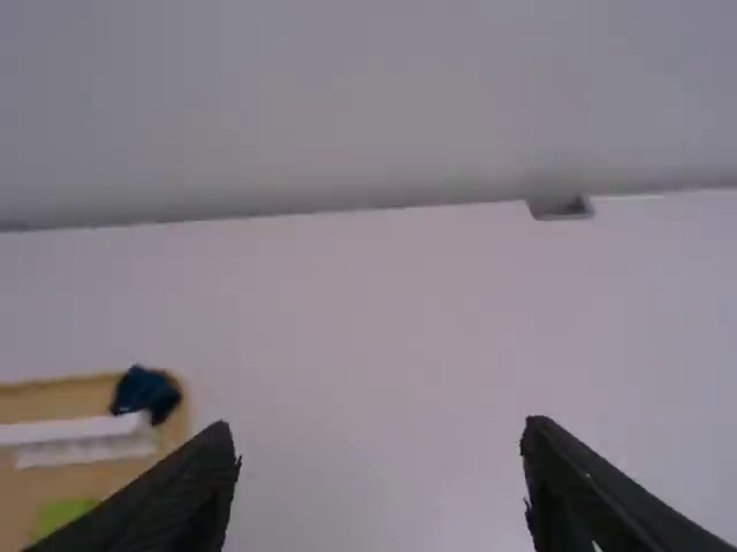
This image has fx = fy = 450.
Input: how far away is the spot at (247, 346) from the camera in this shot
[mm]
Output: About 376 millimeters
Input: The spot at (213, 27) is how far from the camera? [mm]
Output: About 336 millimeters
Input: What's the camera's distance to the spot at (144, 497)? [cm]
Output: About 6.2 centimeters
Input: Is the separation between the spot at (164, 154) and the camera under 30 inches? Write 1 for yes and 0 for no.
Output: 1
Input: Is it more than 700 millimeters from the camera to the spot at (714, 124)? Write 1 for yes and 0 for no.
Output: 0
